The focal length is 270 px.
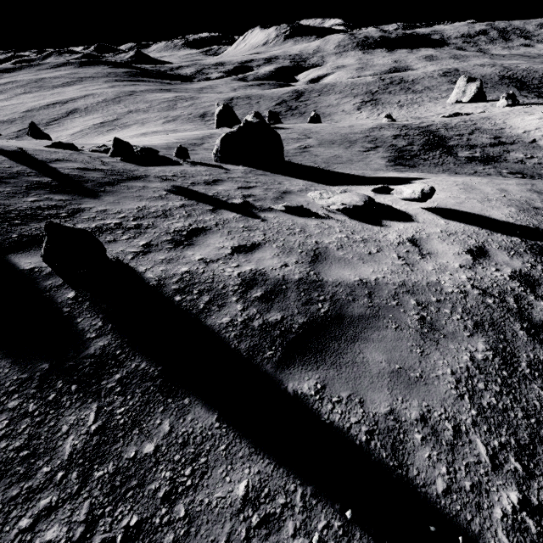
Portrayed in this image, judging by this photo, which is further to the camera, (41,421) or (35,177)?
(35,177)

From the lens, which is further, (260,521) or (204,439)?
(204,439)

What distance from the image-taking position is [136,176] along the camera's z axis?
7.54 m

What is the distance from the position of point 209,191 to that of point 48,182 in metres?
3.41

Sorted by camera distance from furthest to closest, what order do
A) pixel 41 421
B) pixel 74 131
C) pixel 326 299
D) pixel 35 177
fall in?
pixel 74 131 > pixel 35 177 > pixel 326 299 > pixel 41 421

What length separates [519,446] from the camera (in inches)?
90.3

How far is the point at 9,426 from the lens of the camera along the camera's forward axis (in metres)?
2.01

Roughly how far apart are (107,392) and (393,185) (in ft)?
31.9

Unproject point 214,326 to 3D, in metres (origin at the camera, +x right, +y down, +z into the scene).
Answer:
(-0.62, 0.59, 2.94)

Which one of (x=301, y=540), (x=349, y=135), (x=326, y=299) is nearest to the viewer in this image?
(x=301, y=540)

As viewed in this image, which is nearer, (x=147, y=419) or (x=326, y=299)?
(x=147, y=419)

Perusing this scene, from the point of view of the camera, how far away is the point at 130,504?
5.81ft

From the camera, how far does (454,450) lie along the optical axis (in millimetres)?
2223

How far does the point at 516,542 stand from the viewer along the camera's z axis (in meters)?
1.80

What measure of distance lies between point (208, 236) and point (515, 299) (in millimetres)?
4673

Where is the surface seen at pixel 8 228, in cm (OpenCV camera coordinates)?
(-388, -63, 400)

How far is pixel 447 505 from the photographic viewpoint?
1927 mm

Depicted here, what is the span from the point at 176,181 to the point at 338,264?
563cm

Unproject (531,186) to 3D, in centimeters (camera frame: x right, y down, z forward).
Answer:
(923, -303, 964)

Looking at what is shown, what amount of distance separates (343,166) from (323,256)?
1077cm

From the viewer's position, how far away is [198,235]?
4.62 meters

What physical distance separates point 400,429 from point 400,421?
78 mm

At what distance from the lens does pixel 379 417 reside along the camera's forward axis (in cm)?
237
